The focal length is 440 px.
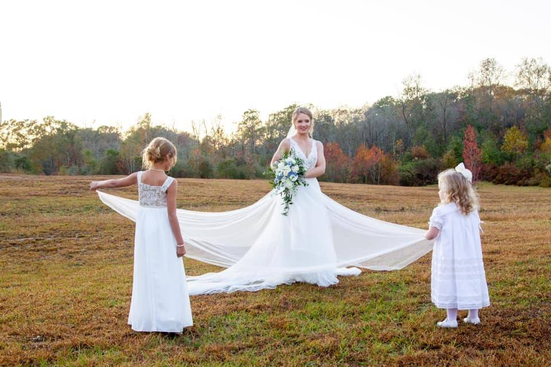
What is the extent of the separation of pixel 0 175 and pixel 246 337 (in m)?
35.8

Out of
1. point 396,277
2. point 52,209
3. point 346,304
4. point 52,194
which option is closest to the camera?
point 346,304

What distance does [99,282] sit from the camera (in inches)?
329

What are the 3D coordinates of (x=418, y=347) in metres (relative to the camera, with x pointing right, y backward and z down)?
(1.50, -4.64, 1.72)

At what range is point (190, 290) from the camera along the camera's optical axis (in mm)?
6957

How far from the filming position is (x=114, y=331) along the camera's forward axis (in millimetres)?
5277

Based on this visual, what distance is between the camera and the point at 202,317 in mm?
5715

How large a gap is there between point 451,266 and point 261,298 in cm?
272

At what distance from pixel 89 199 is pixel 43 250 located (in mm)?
11463

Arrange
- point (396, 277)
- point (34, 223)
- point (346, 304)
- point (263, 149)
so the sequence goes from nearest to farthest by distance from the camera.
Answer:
1. point (346, 304)
2. point (396, 277)
3. point (34, 223)
4. point (263, 149)

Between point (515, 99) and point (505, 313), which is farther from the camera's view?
point (515, 99)

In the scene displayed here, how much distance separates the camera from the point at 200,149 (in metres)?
62.9

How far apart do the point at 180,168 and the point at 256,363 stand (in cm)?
4415

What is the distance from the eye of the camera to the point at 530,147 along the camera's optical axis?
212 feet

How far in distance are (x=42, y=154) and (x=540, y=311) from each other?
5702cm

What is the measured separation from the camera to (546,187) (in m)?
47.8

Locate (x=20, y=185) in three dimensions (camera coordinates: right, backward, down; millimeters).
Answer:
(-15674, -27281, 124)

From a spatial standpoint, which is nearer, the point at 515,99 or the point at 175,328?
the point at 175,328

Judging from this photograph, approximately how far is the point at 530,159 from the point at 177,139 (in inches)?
2047

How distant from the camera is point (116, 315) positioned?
5.98 m

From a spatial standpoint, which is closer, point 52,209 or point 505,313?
point 505,313

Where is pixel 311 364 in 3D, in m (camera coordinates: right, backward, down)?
(0.35, -4.29, 1.76)

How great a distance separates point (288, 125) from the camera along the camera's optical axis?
73.4m
